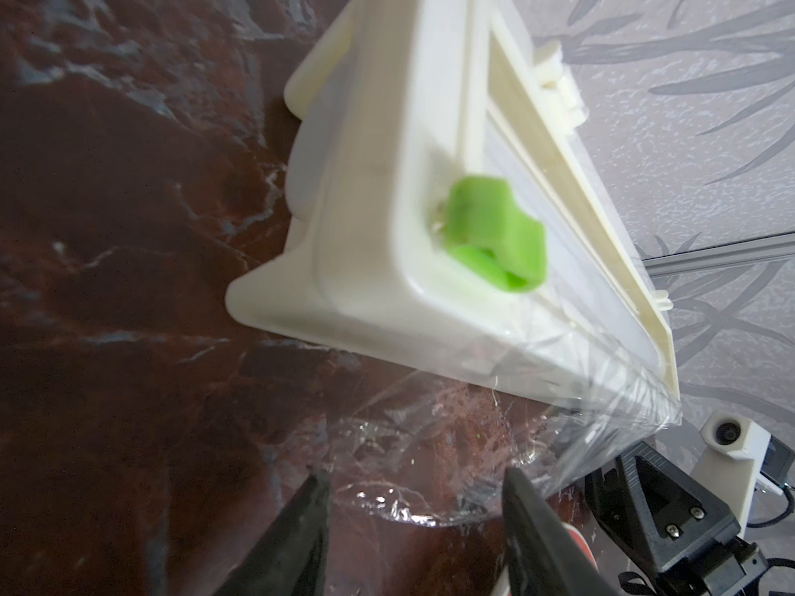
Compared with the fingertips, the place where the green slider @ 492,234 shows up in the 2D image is higher.
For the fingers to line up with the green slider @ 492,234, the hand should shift 1.1 cm right.
